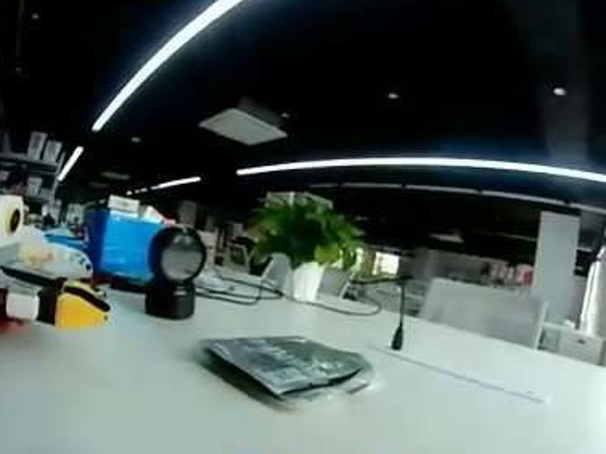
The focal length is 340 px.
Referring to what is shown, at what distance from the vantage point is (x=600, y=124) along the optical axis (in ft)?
7.164

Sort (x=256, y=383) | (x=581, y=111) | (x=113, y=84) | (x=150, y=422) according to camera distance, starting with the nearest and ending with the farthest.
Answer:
1. (x=150, y=422)
2. (x=256, y=383)
3. (x=581, y=111)
4. (x=113, y=84)

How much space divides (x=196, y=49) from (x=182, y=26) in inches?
23.79

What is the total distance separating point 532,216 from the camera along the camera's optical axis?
4.446 metres

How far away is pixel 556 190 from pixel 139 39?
214.56 inches

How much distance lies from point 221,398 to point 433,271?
501.5cm

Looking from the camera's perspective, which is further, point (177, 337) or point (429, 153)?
point (429, 153)

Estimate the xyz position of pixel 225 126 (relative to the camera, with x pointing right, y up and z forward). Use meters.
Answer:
(-1.050, 1.388, 4.420)

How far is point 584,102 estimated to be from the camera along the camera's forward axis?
6.822ft

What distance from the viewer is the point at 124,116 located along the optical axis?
15.713 ft

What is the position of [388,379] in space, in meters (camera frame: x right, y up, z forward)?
(0.097, -0.172, 0.353)

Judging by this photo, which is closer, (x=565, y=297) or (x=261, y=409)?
(x=261, y=409)

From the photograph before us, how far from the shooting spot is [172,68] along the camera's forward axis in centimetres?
343.7

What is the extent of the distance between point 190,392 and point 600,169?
429.5cm

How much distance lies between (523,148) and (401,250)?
2474mm

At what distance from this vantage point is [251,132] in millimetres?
4513

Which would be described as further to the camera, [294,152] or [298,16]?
[294,152]

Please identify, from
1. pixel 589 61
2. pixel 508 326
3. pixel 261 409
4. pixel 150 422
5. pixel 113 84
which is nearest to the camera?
pixel 150 422

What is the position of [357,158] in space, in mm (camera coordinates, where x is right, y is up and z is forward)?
(719, 947, 4561)

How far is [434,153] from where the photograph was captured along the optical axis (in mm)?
4045

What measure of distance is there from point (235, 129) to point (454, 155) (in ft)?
9.301

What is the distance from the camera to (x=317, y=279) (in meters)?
1.036

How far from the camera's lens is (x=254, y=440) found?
0.596ft
